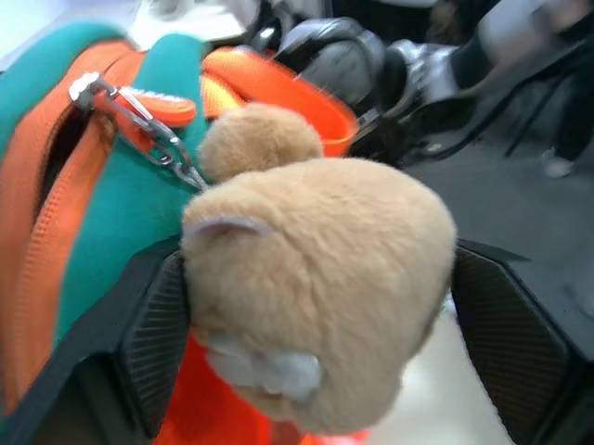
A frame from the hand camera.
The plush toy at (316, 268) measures 63 mm across.
